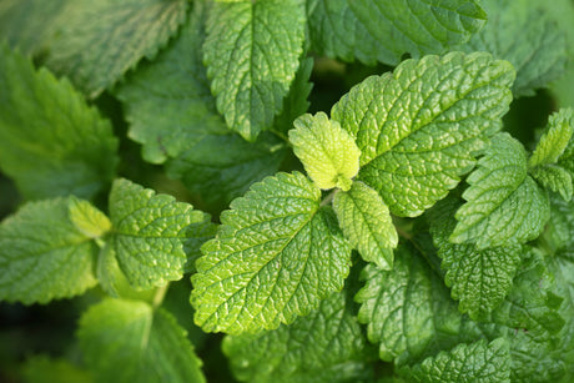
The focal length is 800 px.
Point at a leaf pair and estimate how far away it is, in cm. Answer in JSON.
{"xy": [391, 171], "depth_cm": 20.7}
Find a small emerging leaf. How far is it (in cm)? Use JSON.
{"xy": [367, 223], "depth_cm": 20.0}
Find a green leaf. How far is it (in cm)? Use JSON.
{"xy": [424, 125], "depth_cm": 20.2}
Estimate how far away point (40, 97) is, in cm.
26.1
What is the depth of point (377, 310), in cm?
21.6
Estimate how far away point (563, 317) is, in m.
0.219
